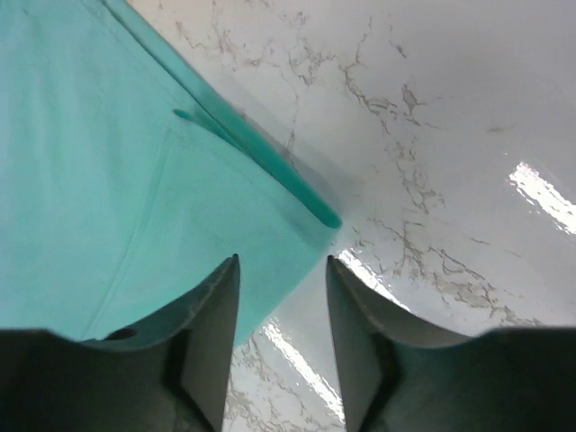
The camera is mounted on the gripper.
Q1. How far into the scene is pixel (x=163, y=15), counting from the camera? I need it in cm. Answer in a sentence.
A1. Pixel (x=163, y=15) sits 21.7 centimeters from the camera.

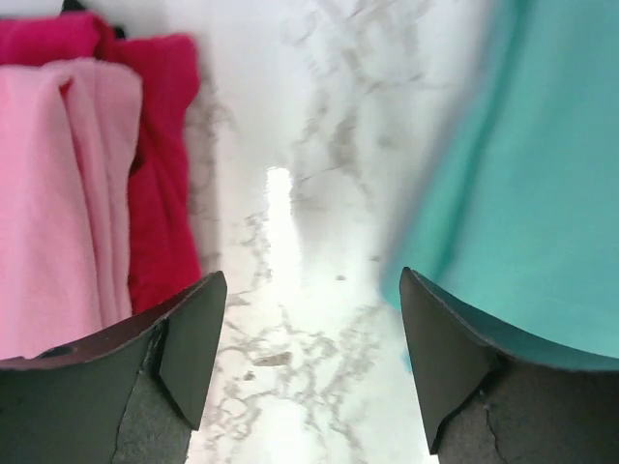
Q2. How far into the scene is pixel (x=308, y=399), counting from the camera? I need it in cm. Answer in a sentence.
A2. Pixel (x=308, y=399) sits 24.2 centimeters from the camera.

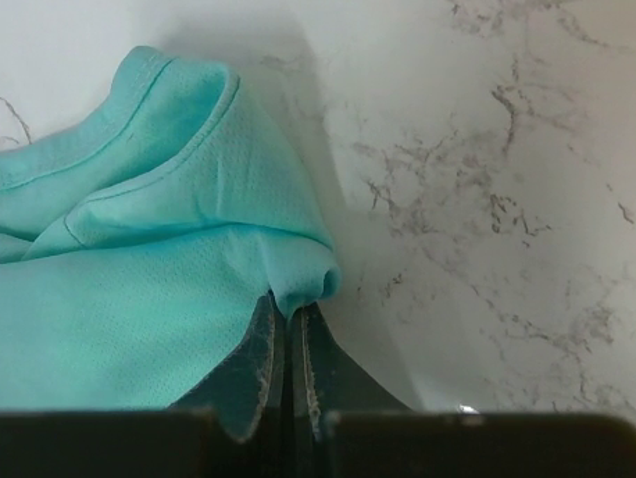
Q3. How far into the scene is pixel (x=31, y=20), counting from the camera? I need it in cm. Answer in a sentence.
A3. Pixel (x=31, y=20) sits 18.0 centimeters from the camera.

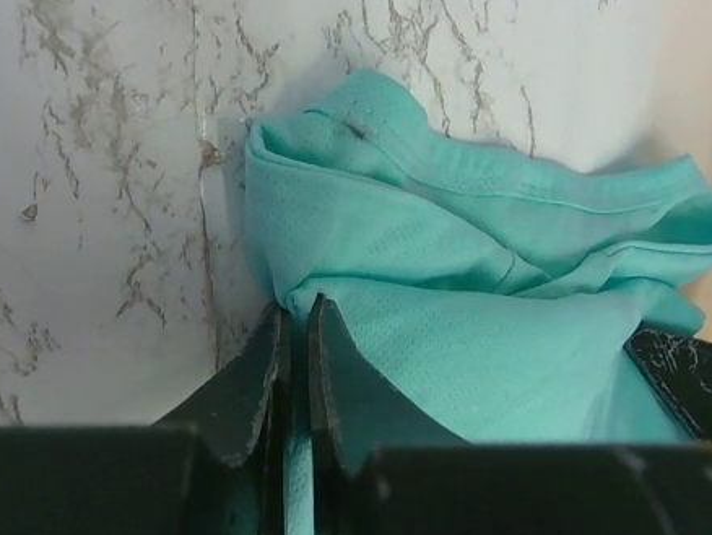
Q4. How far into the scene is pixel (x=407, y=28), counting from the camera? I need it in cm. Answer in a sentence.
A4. Pixel (x=407, y=28) sits 15.5 centimeters from the camera.

